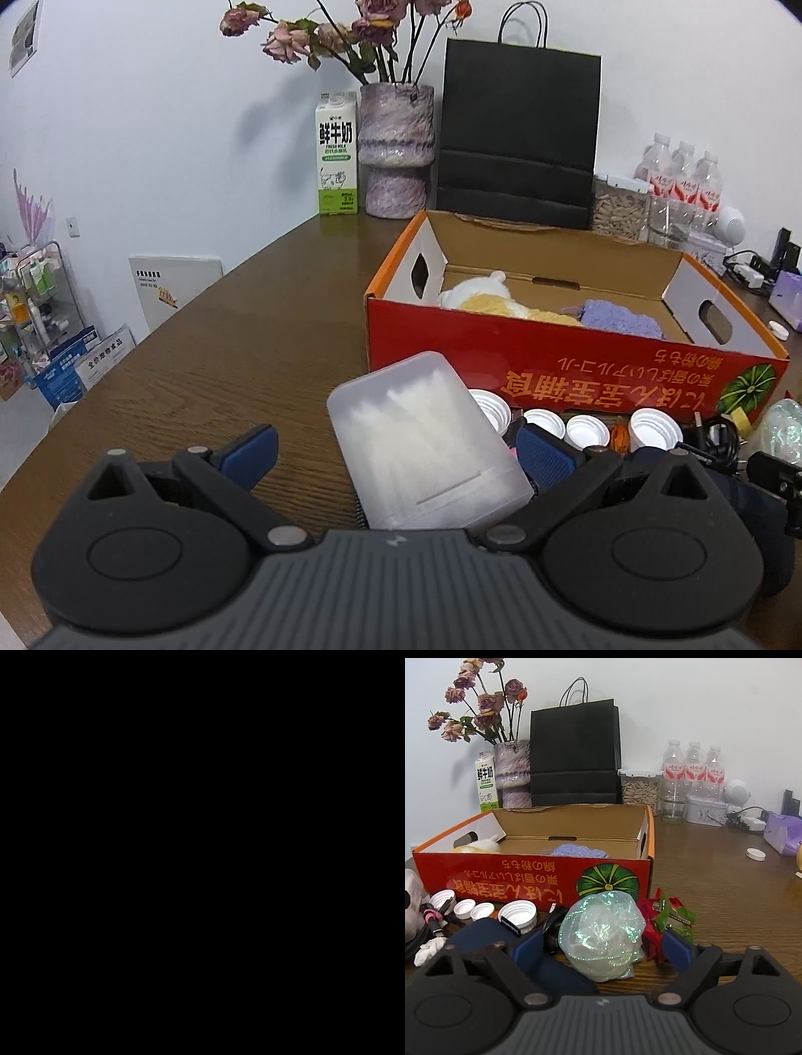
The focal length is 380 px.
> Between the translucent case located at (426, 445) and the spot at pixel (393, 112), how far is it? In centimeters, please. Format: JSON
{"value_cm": 55.9}
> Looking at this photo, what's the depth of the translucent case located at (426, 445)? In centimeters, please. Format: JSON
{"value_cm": 14.6}
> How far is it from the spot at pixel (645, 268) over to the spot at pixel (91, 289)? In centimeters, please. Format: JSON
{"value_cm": 176.5}
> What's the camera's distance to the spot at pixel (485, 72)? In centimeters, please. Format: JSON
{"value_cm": 47.8}
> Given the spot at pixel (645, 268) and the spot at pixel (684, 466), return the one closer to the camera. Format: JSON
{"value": "spot at pixel (684, 466)"}
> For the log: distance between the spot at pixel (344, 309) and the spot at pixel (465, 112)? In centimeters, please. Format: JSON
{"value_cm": 40.2}
